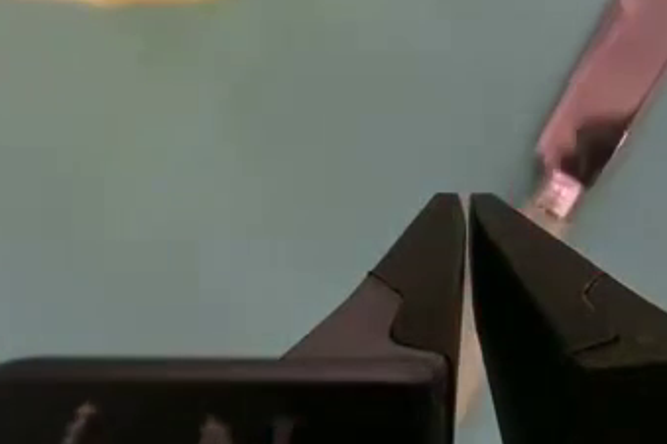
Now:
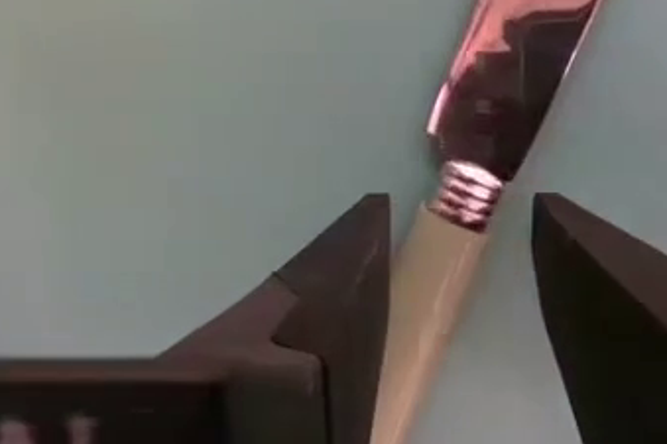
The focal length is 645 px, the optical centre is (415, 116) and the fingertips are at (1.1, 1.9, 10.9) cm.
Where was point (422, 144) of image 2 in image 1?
[529, 156]
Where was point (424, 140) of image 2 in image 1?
[531, 154]
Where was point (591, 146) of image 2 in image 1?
[653, 170]
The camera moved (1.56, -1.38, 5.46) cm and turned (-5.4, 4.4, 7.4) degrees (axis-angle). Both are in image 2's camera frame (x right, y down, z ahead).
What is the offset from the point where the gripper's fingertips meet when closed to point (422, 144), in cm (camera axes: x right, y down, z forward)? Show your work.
Match in image 1: (529, 156)
Lens distortion: small
Without the rotation = (529, 156) rotated by (5.4, -4.4, -7.4) degrees = (479, 84)
Parallax in y = 84 - 144 = -60 px
Pixels from centre = 84 - 116 = -32 px
Depth = (focal length * move down - pixels from centre * move ahead) / parallax = (645 * (-1.38) - (-32) * 5.46) / (-60) = (-890.1 - (-174.72)) / (-60) = -715.38 / (-60) = 11.9 cm
Right of the camera = (x - centre x) * depth / focal length = (422 - 415) * 11.9 / 645 = 0.1 cm
Down from the camera = (y - centre y) * depth / focal length = (144 - 116) * 11.9 / 645 = 0.5 cm
Offset = (right, down, depth) - fingertips = (0.1, 0.5, 11.9) - (1.1, 1.9, 10.9) = (-1.0, -1.4, 1.0) cm
Would the fingertips close on that exact spot? maybe
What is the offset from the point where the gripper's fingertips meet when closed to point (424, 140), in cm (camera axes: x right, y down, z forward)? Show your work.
Match in image 1: (531, 154)
Lens distortion: small
Without the rotation = (531, 154) rotated by (5.4, -4.4, -7.4) degrees = (481, 81)
Parallax in y = 81 - 140 = -59 px
Pixels from centre = 81 - 116 = -35 px
Depth = (focal length * move down - pixels from centre * move ahead) / parallax = (645 * (-1.38) - (-35) * 5.46) / (-59) = (-890.1 - (-191.1)) / (-59) = -699 / (-59) = 11.8 cm
Right of the camera = (x - centre x) * depth / focal length = (424 - 415) * 11.8 / 645 = 0.2 cm
Down from the camera = (y - centre y) * depth / focal length = (140 - 116) * 11.8 / 645 = 0.4 cm
Offset = (right, down, depth) - fingertips = (0.2, 0.4, 11.8) - (1.1, 1.9, 10.9) = (-0.9, -1.5, 0.9) cm
Would the fingertips close on that exact spot? maybe
